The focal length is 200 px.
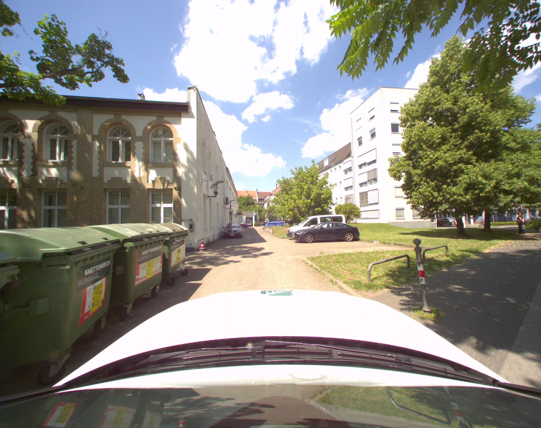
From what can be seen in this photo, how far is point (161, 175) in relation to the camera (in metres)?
10.8

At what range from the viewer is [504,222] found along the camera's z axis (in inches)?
1496

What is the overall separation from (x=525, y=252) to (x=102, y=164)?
1908 cm

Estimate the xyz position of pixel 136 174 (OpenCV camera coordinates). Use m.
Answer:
(-7.21, -1.96, 10.61)

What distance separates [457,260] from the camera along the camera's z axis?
645 centimetres

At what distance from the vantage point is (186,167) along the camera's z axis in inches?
423

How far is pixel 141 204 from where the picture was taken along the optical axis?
10.6 meters

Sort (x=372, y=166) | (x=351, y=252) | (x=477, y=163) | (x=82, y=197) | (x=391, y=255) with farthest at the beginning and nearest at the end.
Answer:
(x=372, y=166), (x=477, y=163), (x=82, y=197), (x=351, y=252), (x=391, y=255)

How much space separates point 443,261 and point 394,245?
4.33 meters

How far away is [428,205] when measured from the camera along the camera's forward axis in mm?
13807

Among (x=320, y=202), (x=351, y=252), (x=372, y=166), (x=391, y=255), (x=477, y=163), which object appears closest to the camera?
(x=391, y=255)

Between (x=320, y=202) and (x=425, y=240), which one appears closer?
(x=425, y=240)

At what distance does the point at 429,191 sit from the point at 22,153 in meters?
22.6

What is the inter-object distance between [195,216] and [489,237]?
19347 millimetres

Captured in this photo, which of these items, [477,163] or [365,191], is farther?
[365,191]

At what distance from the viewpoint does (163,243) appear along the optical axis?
167 inches

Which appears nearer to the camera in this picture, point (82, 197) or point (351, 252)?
point (351, 252)

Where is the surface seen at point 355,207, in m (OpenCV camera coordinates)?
(12.15, -0.76, 30.22)

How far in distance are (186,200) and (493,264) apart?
12281 mm

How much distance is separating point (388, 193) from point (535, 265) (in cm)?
2485

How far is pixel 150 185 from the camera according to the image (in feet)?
35.0

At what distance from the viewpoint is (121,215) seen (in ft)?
35.0

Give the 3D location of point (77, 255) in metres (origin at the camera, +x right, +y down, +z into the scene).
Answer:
(-1.96, 0.42, 2.01)
